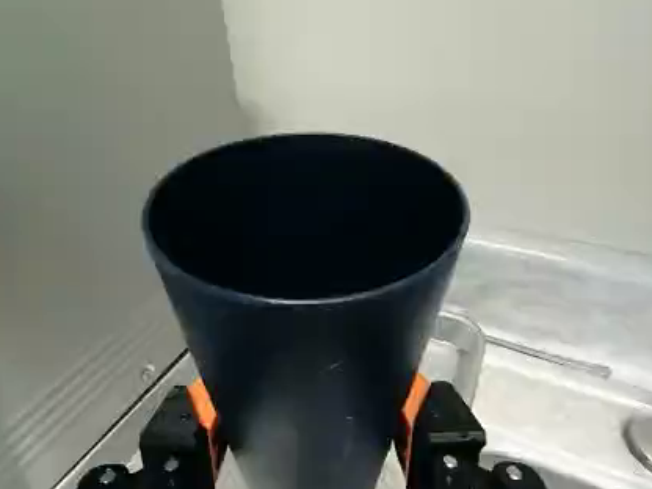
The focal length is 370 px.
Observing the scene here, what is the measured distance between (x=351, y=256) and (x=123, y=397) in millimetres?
226

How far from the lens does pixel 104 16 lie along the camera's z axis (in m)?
0.212

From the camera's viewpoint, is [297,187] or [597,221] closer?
[297,187]

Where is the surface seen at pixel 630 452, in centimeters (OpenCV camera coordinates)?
(22.4, 15.2, 26.3)

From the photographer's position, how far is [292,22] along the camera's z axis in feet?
1.140

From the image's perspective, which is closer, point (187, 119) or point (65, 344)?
point (65, 344)

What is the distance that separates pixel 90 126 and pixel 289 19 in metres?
0.208

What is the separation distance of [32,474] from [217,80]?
0.297m

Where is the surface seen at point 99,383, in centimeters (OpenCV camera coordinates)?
(-15.8, 9.6, 24.0)

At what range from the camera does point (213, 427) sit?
0.124 metres

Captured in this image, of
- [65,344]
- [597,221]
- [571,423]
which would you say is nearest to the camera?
[65,344]

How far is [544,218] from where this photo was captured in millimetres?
336

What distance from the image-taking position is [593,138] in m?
0.296

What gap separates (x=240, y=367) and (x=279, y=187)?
80 millimetres

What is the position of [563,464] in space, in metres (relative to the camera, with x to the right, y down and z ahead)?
(0.173, 0.160, 0.259)

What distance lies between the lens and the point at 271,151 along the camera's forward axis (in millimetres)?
138

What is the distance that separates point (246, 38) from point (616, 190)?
0.337 metres

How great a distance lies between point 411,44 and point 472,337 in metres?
0.246

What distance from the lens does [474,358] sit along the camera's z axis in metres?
0.315

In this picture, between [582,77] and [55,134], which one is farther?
[582,77]

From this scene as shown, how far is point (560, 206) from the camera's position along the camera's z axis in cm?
32.6

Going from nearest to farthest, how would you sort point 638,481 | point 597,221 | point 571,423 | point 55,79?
point 55,79, point 638,481, point 571,423, point 597,221

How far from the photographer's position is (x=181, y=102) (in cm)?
27.1
